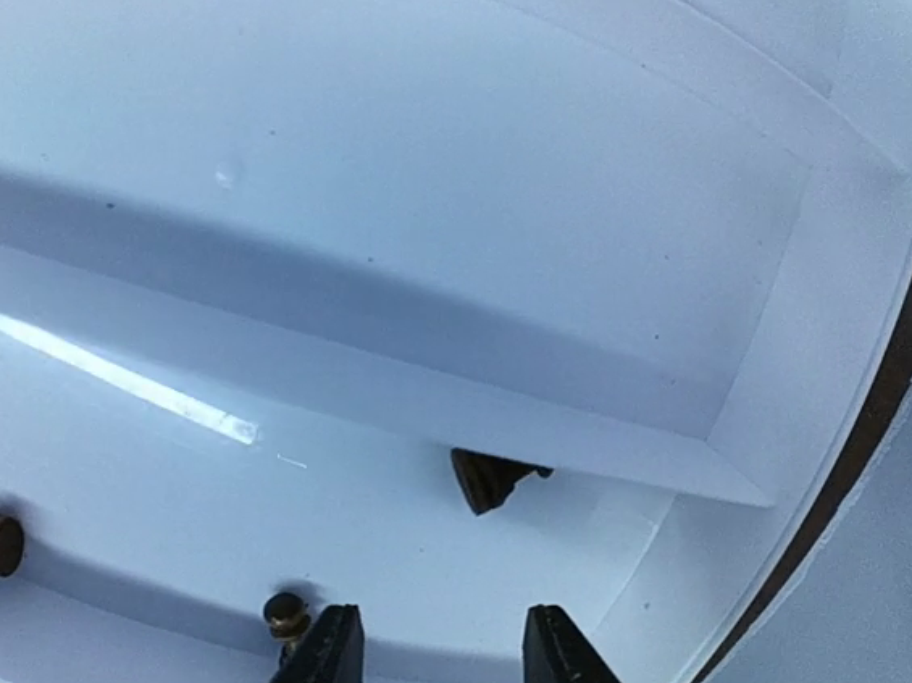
What 3D move, in the hand's own frame, puts the fingertips on the white divided tray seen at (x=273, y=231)? Tell me briefly. Answer: Should be 3.3 centimeters left, 6.5 centimeters up and 4.1 centimeters forward.
